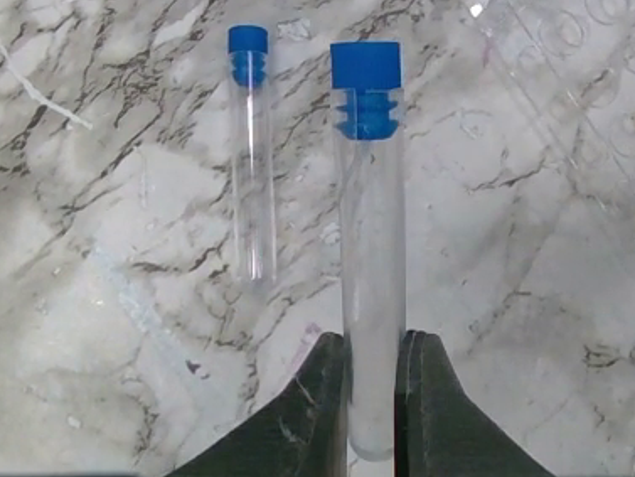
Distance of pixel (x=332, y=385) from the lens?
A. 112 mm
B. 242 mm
A

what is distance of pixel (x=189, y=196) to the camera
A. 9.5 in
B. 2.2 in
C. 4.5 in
A

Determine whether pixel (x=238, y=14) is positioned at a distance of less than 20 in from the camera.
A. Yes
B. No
A

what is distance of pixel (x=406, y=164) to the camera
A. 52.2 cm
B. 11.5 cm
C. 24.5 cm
C

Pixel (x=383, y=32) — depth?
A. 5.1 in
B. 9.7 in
B

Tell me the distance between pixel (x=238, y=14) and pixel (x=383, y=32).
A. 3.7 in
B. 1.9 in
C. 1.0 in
B

